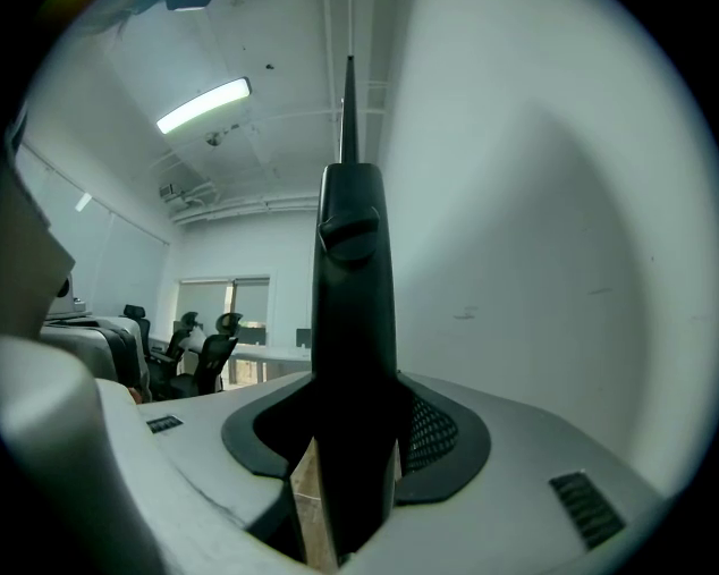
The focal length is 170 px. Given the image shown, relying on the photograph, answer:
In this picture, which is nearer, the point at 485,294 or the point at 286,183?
the point at 485,294

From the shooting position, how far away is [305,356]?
1817 millimetres

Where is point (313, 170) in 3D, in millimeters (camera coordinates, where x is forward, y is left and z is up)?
(2131, 659, 1674)

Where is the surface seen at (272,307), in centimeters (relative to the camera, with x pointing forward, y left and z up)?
(203.1, 109.7, -26.1)

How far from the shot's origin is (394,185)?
1205 mm

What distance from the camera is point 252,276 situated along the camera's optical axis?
2.11 meters

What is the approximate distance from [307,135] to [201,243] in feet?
7.72

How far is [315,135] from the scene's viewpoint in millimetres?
1630

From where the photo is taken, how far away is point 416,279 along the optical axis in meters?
0.79

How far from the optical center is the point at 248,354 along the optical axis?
1801 mm

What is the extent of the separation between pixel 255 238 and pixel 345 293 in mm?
2681

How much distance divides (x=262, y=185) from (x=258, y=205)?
21.55 inches

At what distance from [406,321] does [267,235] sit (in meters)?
2.24

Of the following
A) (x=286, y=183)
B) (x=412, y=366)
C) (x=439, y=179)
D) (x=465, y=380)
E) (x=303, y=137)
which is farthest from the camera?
(x=286, y=183)

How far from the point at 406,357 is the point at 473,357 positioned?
20.84 inches

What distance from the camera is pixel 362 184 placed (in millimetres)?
100

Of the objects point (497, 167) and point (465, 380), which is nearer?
point (497, 167)

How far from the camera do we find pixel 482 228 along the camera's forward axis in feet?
1.17

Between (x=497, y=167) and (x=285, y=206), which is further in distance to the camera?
(x=285, y=206)

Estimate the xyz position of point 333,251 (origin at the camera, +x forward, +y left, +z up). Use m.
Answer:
(0.090, 0.014, 0.019)

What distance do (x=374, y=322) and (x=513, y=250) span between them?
362mm

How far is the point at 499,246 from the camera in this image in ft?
1.01

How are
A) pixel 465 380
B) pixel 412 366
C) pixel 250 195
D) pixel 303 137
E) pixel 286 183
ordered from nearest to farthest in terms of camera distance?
1. pixel 465 380
2. pixel 412 366
3. pixel 303 137
4. pixel 250 195
5. pixel 286 183
